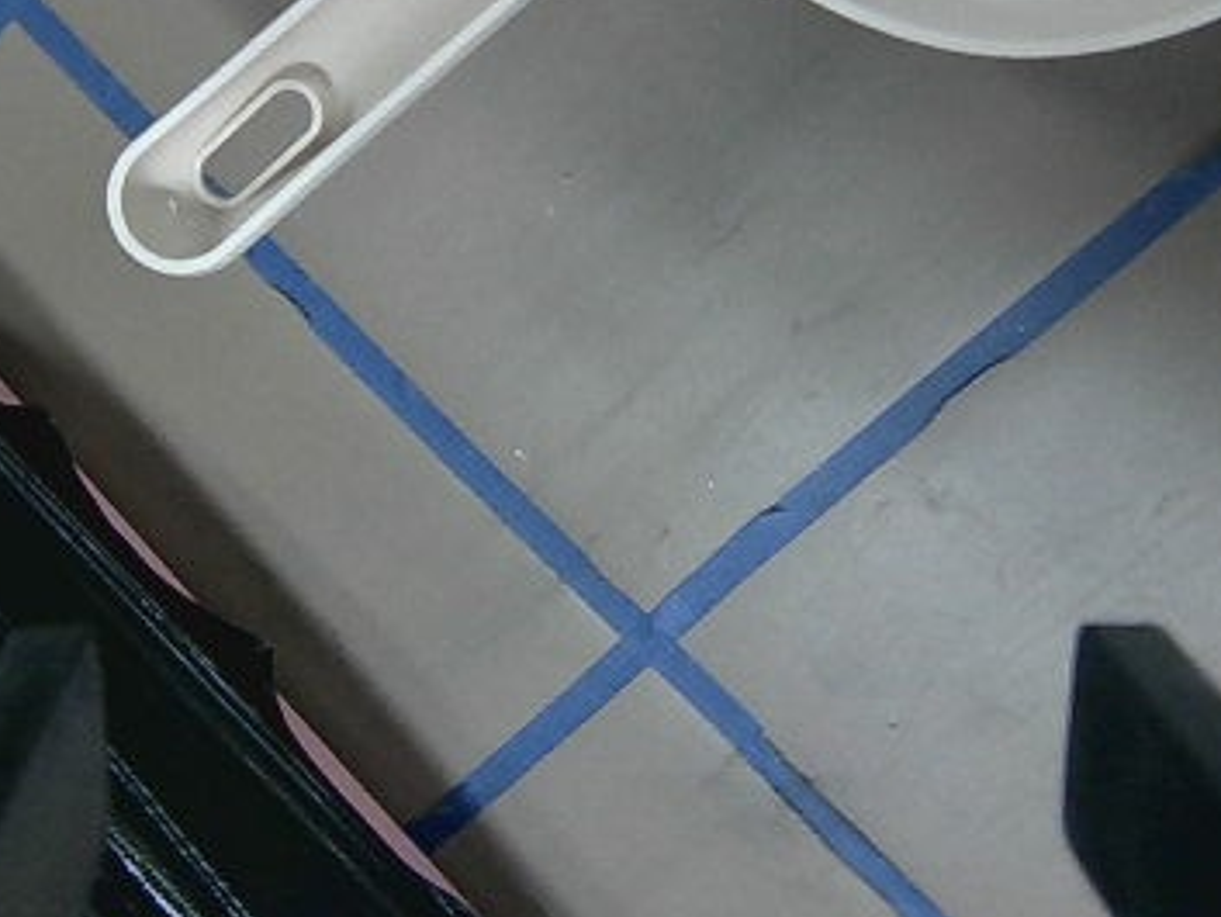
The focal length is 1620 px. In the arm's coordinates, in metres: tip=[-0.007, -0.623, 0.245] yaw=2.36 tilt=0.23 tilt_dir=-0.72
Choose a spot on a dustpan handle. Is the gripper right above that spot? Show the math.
Dustpan handle: at (375, 43)
Spot straight below the gripper: (774, 193)
Error right in the image: about -0.072 m
Error up in the image: about 0.043 m
Image right, in the arm's axes = (cos(yaw), sin(yaw)) = (cos(2.36), sin(2.36)) = (-0.710, 0.704)
Image up, in the arm's axes = (-sin(yaw), cos(yaw)) = (-0.704, -0.710)
Move = error right * image right + error up * image up = -0.072 * (-0.710, 0.704) + 0.043 * (-0.704, -0.710) = (0.021, -0.081) m
Target = tip + move = (-0.007, -0.623) + (0.021, -0.081) = (0.014, -0.704) m
Distance to move = sqrt(0.021^2 + (-0.081)^2) = 0.084 m
Lined up (within 0.02 m)? 0.084 >= 0.02, so no
